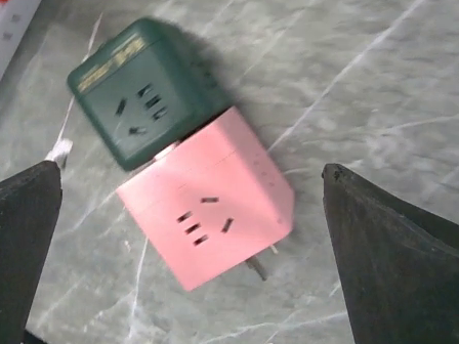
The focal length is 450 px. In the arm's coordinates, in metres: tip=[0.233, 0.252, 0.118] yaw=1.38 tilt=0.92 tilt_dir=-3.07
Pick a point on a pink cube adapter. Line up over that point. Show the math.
Pink cube adapter: at (210, 200)
Where the gripper would land: (226, 159)
Gap right in the picture ~ -0.008 m
Gap up in the picture ~ -0.019 m
Picture right, in the arm's axes = (cos(yaw), sin(yaw)) = (cos(1.38), sin(1.38)) = (0.190, 0.982)
Picture up, in the arm's axes = (-sin(yaw), cos(yaw)) = (-0.982, 0.190)
Move = gap right * picture right + gap up * picture up = -0.008 * (0.190, 0.982) + (-0.019) * (-0.982, 0.190) = (0.017, -0.011) m
Goal = tip + move = (0.233, 0.252) + (0.017, -0.011) = (0.250, 0.241) m
Length of the move = sqrt(0.017**2 + (-0.011)**2) = 0.02025 m
Lined up before moving (within 0.02 m)? 0.02025 >= 0.02, so no
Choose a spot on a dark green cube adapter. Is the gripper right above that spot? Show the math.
Dark green cube adapter: at (143, 92)
Where the gripper would land: (226, 159)
Gap right in the picture ~ -0.040 m
Gap up in the picture ~ 0.030 m
Picture right, in the arm's axes = (cos(yaw), sin(yaw)) = (cos(1.38), sin(1.38)) = (0.190, 0.982)
Picture up, in the arm's axes = (-sin(yaw), cos(yaw)) = (-0.982, 0.190)
Move = gap right * picture right + gap up * picture up = -0.040 * (0.190, 0.982) + 0.030 * (-0.982, 0.190) = (-0.037, -0.034) m
Goal = tip + move = (0.233, 0.252) + (-0.037, -0.034) = (0.196, 0.218) m
Length of the move = sqrt((-0.037)**2 + (-0.034)**2) = 0.050 m
Lined up (within 0.02 m)? 0.050 >= 0.02, so no
